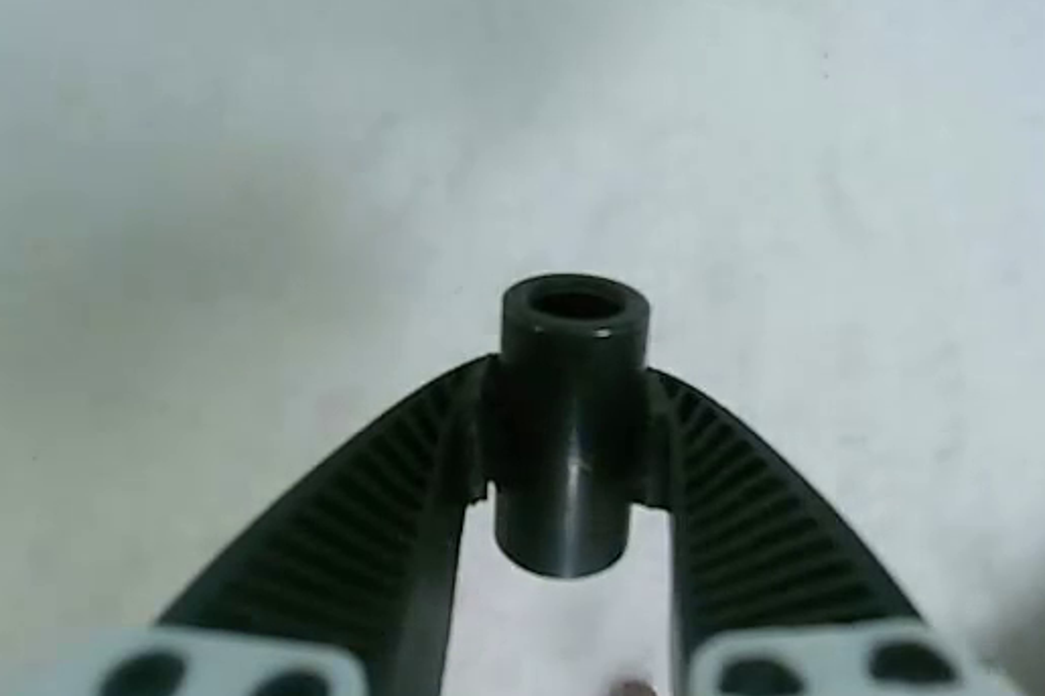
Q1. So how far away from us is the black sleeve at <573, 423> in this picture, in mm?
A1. The estimated depth of the black sleeve at <573, 423> from the camera is 119 mm.

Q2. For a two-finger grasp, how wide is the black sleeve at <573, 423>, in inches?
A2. The black sleeve at <573, 423> is roughly 0.9 in across.

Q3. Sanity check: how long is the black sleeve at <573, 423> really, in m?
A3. Along its longest axis, the black sleeve at <573, 423> measures 0.042 m.

